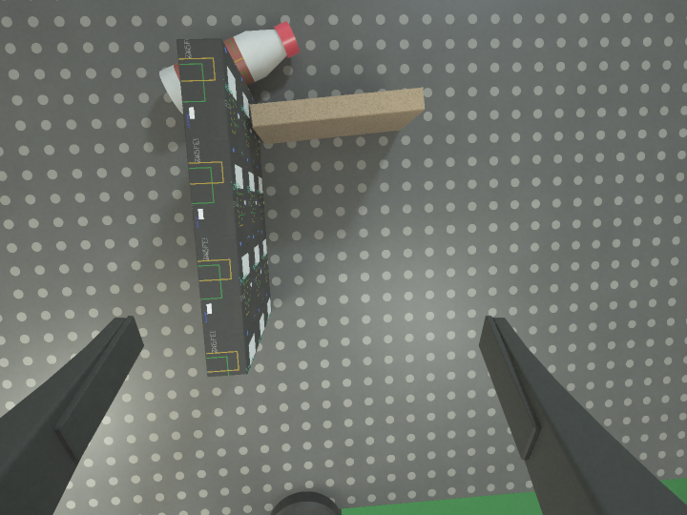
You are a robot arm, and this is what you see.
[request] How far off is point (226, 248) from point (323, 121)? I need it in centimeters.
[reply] 14.7
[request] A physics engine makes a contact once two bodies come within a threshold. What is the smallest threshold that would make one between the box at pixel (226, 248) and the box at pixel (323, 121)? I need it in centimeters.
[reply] 0.4
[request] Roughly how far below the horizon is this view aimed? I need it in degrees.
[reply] 82
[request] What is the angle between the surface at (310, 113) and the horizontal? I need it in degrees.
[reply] 0
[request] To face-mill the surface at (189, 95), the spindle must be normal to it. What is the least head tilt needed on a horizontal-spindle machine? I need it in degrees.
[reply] 90
